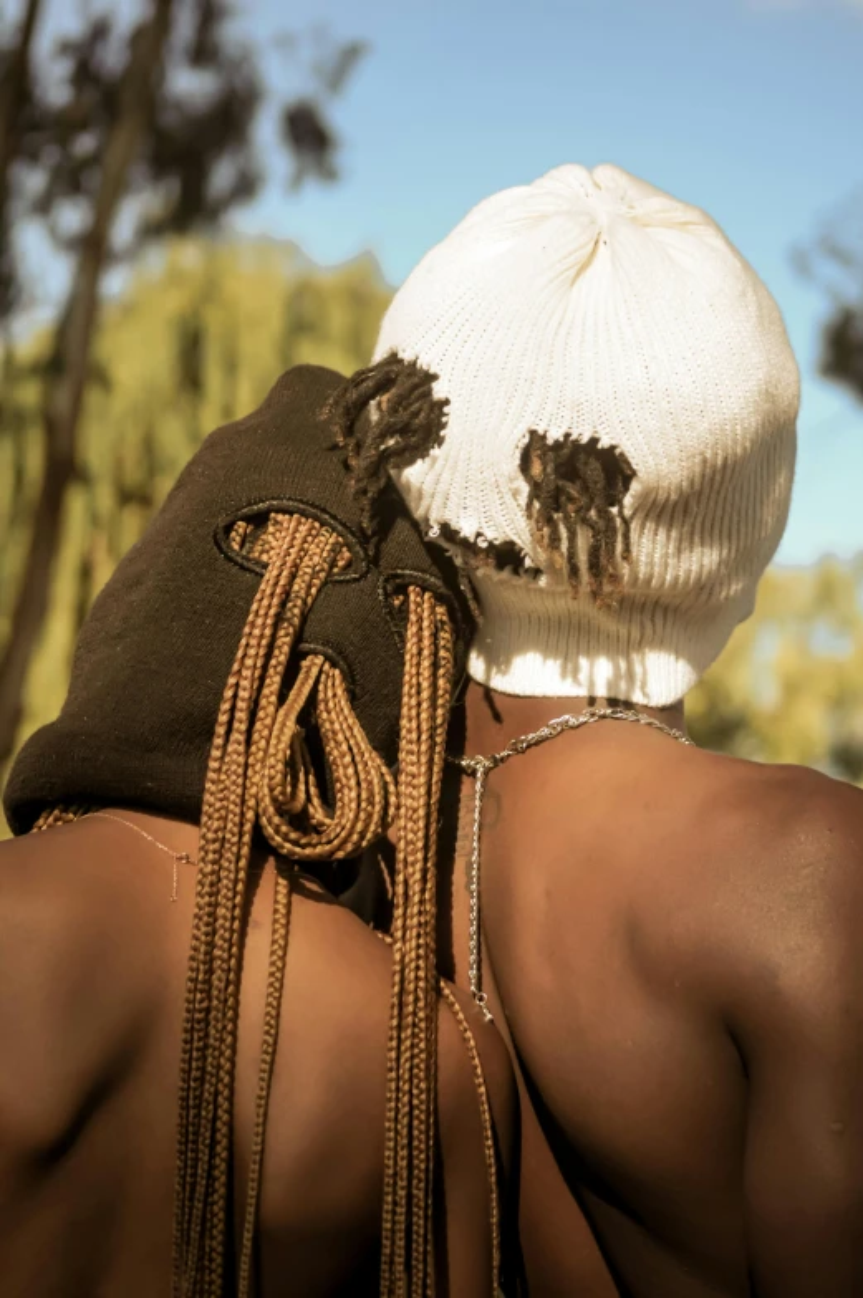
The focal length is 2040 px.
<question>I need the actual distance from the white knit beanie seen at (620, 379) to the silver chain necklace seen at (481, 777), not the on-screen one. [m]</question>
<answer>0.205 m</answer>
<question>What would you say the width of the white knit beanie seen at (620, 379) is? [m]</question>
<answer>0.183 m</answer>
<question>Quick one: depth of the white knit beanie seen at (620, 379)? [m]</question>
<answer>0.895 m</answer>
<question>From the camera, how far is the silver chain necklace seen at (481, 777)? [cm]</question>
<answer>97.5 cm</answer>
